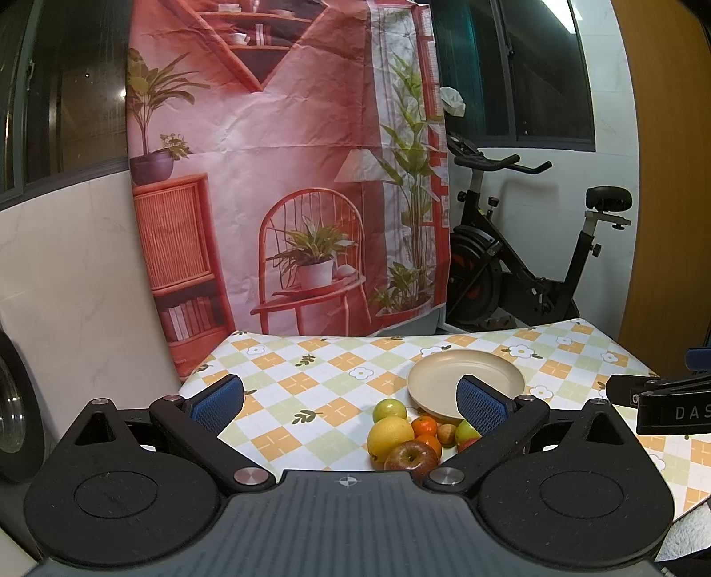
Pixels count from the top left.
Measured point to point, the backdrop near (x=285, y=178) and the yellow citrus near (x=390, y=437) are 82.6 centimetres apart.
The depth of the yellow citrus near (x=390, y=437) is 36.7 centimetres.
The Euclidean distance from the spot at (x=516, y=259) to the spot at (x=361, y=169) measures 77.3 centimetres.
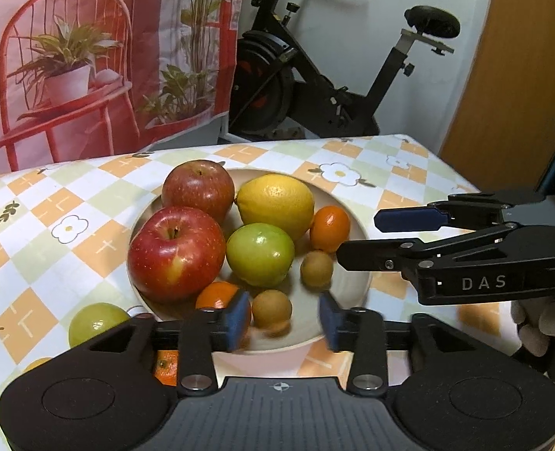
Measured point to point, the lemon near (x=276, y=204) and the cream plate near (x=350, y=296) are 8.7 centimetres apart.
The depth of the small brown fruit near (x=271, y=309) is 17.8 centimetres.
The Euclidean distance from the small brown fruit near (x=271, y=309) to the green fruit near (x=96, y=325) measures 10.8 centimetres.
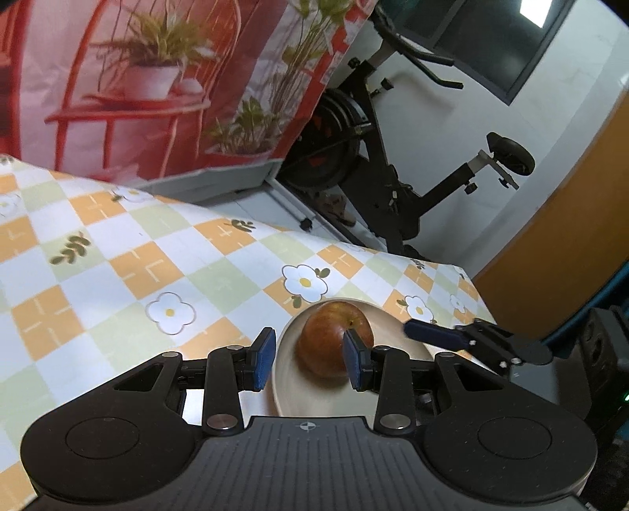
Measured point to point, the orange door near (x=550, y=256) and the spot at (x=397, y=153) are 88.9 centimetres apart.
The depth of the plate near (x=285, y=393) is 21.4 centimetres.
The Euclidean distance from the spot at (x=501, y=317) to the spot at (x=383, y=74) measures 120.0 centimetres.
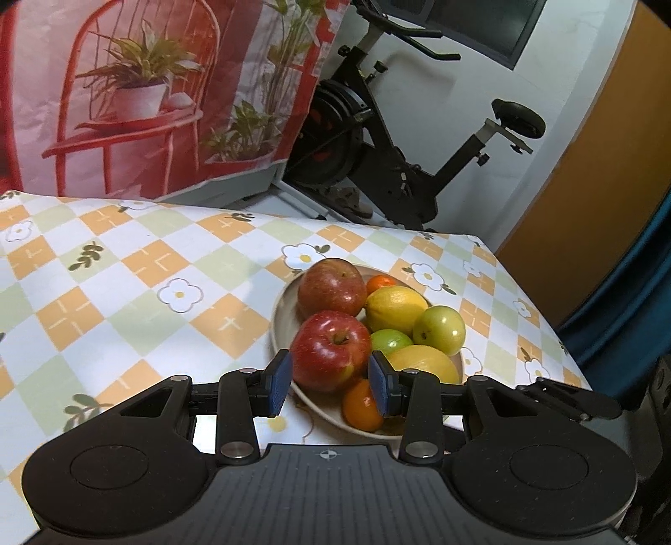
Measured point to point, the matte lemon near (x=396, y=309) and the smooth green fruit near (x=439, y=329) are 4.8 centimetres apart.
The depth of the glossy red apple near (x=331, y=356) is 21.0 centimetres.
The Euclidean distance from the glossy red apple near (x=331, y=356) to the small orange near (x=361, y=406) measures 4.7 centimetres.
